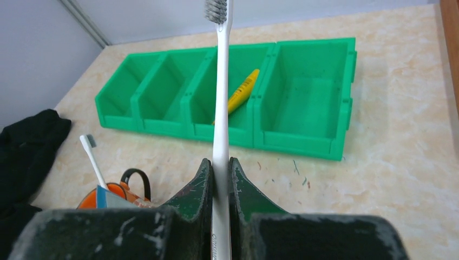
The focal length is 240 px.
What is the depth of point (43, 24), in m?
0.696
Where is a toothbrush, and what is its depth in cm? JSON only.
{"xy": [215, 17], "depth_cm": 12.6}
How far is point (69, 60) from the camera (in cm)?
76.7
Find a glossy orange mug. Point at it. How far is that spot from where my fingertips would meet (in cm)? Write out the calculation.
Where the fingertips would meet: at (223, 163), depth ≈ 14.9 cm
Glossy orange mug: at (120, 189), depth ≈ 31.3 cm
Forward = object depth - fingertip depth = 31.3 - 14.9 = 16.4 cm
Right of the fingertips ≈ -14.3 cm
Down from the fingertips ≈ 5.7 cm
Distance = √(forward² + right² + down²) = √(16.4² + (-14.3)² + 5.7²) = 22.5 cm
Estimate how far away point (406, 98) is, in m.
0.344
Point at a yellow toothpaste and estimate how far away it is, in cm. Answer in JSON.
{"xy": [240, 97], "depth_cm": 41.9}
